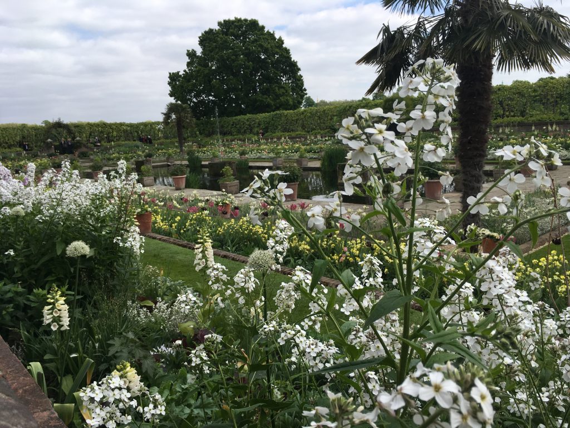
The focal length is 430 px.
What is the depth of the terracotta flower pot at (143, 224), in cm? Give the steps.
Opposite edges: (144, 212), (144, 234)
Actual size ≈ 37.0 cm
Size in pixels = 234 - 212 = 22 px
Depth = focal length * actual size / size in pixels = 430 * 37.0 / 22 = 723.2 cm
